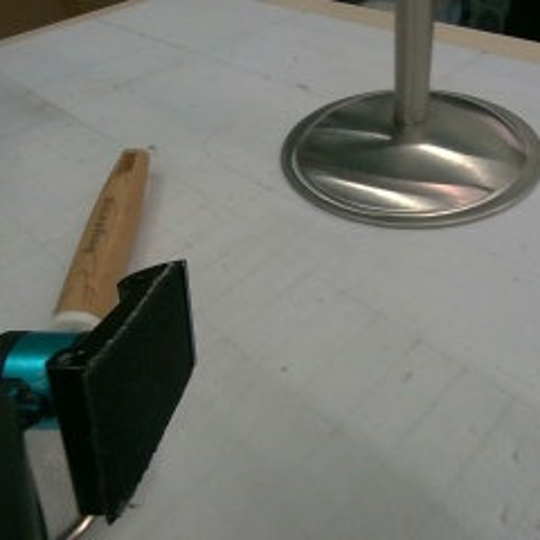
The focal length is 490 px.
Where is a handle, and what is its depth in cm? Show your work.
Position in the image: (104, 239)
Edges: (84, 233), (130, 250)
Size in the image = sqrt((130 - 84)^2 + (250 - 233)^2) = 49 px
Actual size: about 2.1 cm
Depth = focal length * actual size / size in the image = 490 * 2.1 / 49 = 21.0 cm
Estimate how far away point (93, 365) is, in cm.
6.1
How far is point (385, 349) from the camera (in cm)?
18.2
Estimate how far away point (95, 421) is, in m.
0.061
